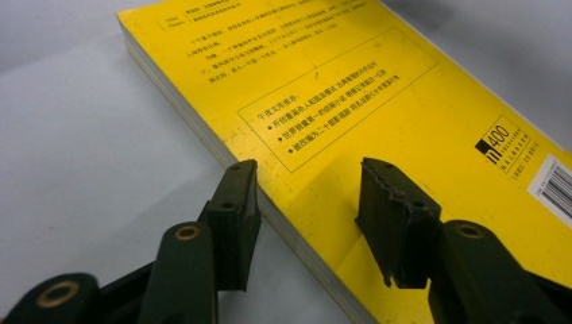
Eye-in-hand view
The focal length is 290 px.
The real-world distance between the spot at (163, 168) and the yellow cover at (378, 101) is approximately 10.1 cm.
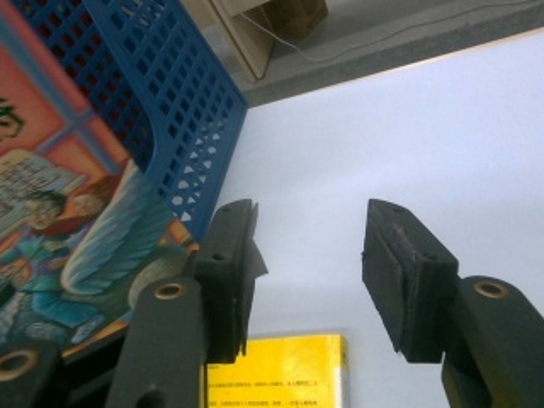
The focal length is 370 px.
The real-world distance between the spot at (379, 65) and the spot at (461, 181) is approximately 136.0 cm.
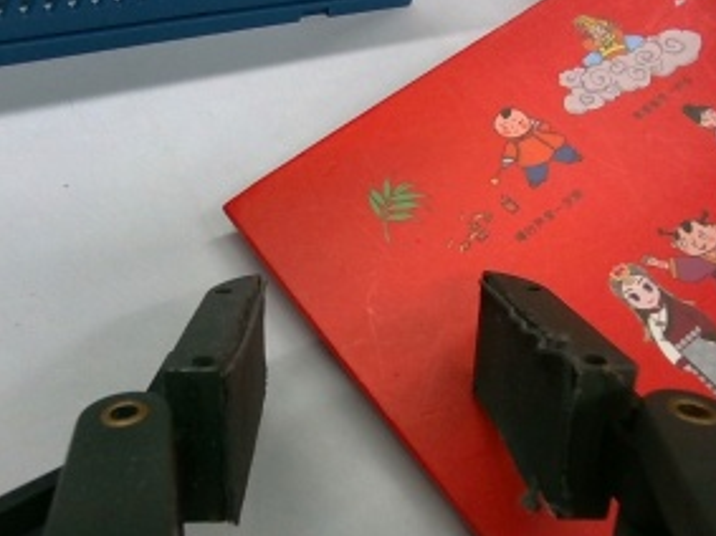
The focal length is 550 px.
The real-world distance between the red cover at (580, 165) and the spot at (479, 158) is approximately 2.6 cm.
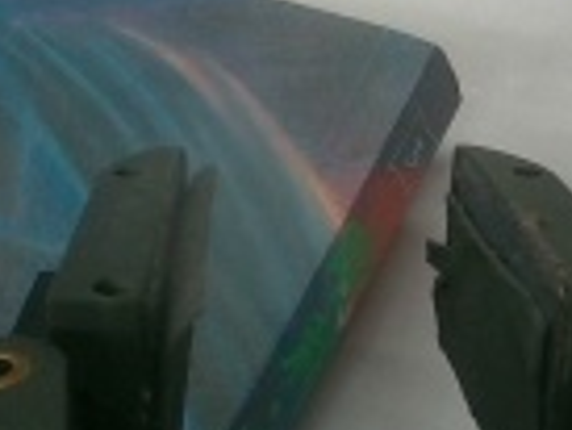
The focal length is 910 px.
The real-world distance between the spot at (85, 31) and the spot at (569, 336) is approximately 11.0 cm.
